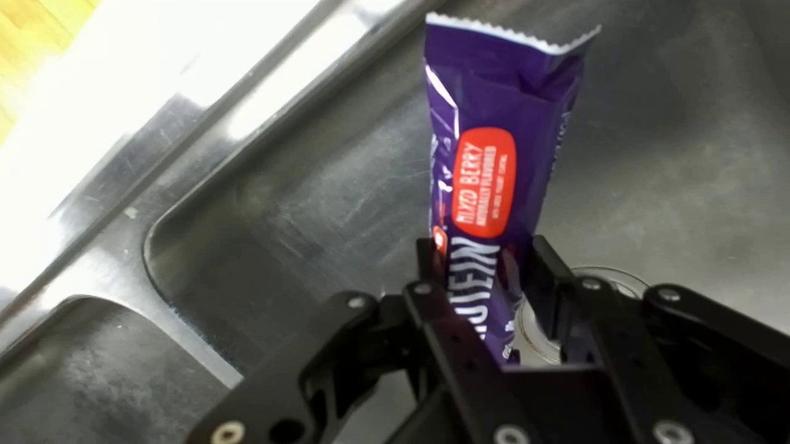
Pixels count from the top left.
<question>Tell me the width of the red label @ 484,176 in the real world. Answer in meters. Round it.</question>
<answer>0.02 m</answer>
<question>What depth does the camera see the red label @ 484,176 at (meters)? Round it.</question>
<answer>0.14 m</answer>
